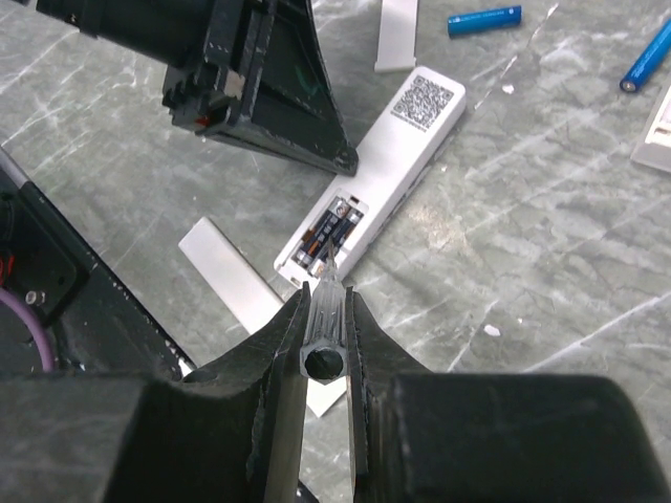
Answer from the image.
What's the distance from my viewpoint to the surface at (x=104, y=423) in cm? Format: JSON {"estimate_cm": 3.2}
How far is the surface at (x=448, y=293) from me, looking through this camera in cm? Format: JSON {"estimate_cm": 23.0}
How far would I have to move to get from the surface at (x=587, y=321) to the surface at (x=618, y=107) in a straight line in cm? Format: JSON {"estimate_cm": 11.9}
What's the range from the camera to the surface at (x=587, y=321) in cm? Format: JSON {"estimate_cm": 20.8}
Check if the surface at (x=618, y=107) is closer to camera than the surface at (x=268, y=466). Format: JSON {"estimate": false}
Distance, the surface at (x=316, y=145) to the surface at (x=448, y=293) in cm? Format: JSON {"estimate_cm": 10.8}
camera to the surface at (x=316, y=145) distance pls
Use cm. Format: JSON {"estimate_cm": 21.2}
